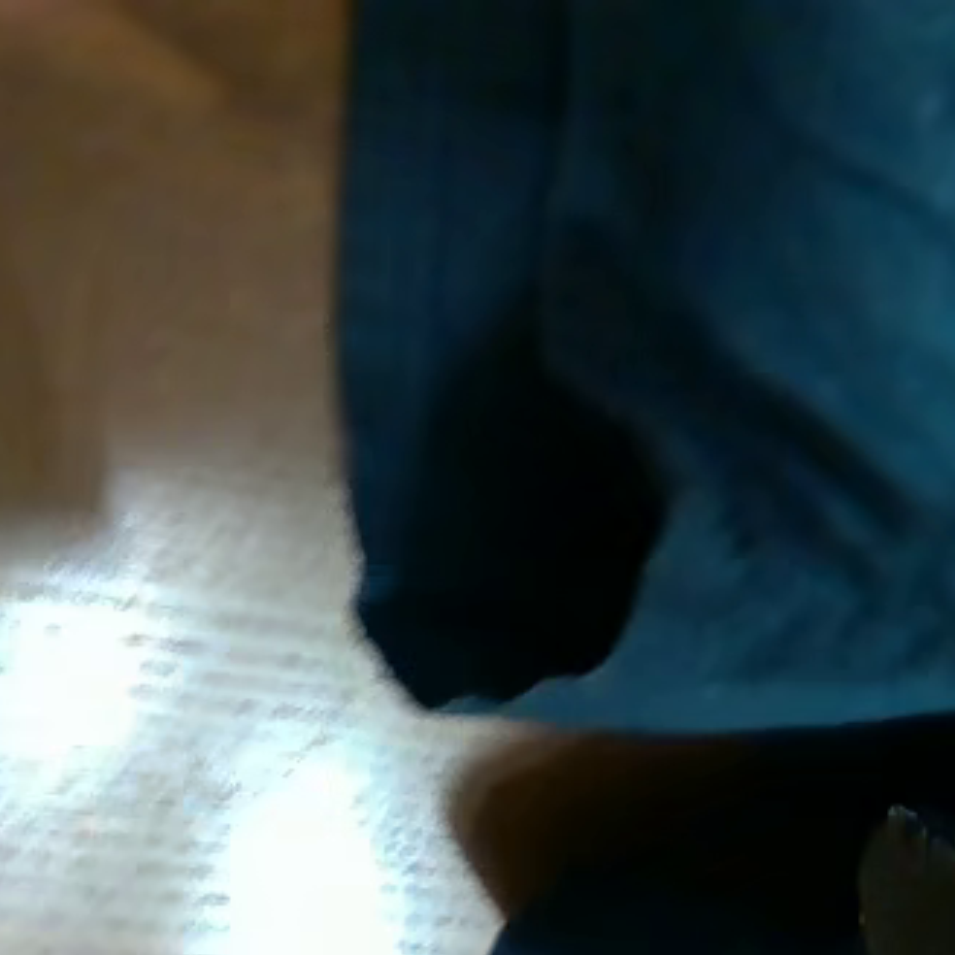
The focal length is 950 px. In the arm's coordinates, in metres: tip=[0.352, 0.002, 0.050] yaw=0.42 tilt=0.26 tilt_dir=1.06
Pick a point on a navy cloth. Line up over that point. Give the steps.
Navy cloth: pixel (845, 280)
Spot straight below the gripper: (338, 623)
Error right in the picture ≈ 0.083 m
Error up in the picture ≈ 0.054 m
Picture right, in the arm's axes = (cos(yaw), sin(yaw)) = (cos(0.42), sin(0.42)) = (0.913, 0.408)
Picture up, in the arm's axes = (-sin(yaw), cos(yaw)) = (-0.408, 0.913)
Move = error right × picture right + error up × picture up = 0.083 × (0.913, 0.408) + 0.054 × (-0.408, 0.913) = (0.054, 0.083) m
New position = tip + move = (0.352, 0.002) + (0.054, 0.083) = (0.406, 0.085) m
Length of the move = √(0.054² + 0.083²) = 0.099 m
Lined up to begin with (within 0.02 m)? 0.099 ≥ 0.02, so no
